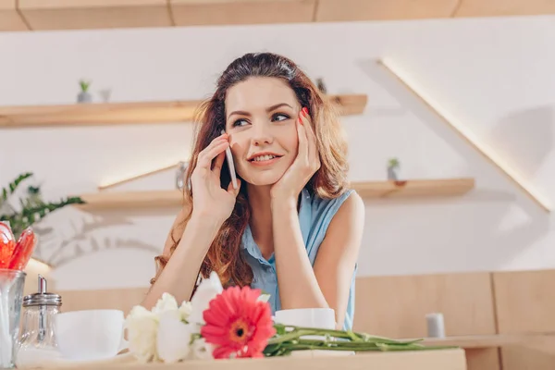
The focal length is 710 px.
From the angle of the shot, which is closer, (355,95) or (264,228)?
(264,228)

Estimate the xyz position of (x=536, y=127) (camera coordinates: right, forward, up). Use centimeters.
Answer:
(132, 360, 29)

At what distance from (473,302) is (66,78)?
225cm

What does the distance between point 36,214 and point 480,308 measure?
214 centimetres

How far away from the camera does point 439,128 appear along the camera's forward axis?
11.7 ft

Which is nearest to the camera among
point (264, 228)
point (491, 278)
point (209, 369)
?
point (209, 369)

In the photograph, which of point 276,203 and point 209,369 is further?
point 276,203

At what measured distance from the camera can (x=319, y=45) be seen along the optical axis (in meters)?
3.65

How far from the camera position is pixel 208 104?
1.85 meters

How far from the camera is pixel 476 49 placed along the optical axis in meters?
3.66

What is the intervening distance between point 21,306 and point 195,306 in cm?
28

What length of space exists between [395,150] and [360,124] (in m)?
0.22

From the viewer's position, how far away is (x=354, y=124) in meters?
3.55

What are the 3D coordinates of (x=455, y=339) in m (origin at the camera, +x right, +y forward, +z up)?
(0.73, 2.88, -0.63)

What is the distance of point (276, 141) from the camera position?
1602mm

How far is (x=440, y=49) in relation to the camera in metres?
3.65

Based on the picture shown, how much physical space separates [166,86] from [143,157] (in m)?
0.39

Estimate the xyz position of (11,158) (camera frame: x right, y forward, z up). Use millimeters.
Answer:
(-1314, 3490, 130)

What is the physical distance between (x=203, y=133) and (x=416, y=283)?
5.14ft

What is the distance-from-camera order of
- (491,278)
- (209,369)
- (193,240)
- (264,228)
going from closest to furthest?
1. (209,369)
2. (193,240)
3. (264,228)
4. (491,278)

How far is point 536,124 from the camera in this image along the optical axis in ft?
11.8

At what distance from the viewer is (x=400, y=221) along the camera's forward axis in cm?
349
